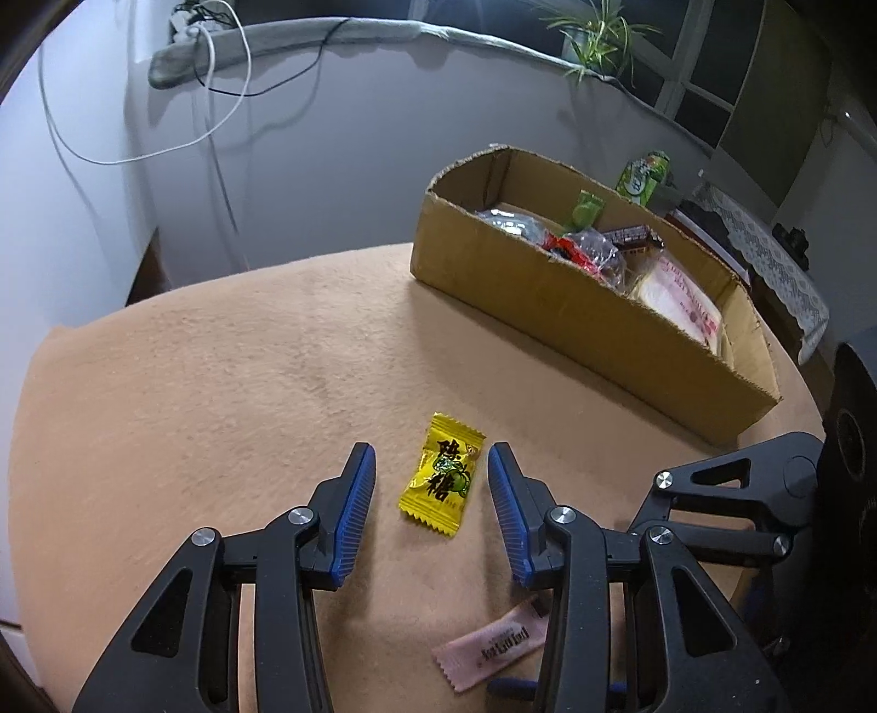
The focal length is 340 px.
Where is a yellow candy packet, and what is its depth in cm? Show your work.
Pixel: (443, 481)
Edges: (418, 464), (470, 485)
Span in the image = sqrt((470 - 418)**2 + (485 - 464)**2) = 56 px
Actual span ~ 2.3 cm
Depth = focal length * actual span / span in the image = 340 * 2.3 / 56 = 14.0 cm
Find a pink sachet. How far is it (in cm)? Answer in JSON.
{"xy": [493, 650], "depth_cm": 9.4}
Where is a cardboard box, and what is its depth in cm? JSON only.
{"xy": [575, 307], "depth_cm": 15.9}
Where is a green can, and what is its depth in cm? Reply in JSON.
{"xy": [644, 175], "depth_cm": 66.1}
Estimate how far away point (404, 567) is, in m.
0.114
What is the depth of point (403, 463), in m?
0.140
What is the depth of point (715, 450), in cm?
17.2
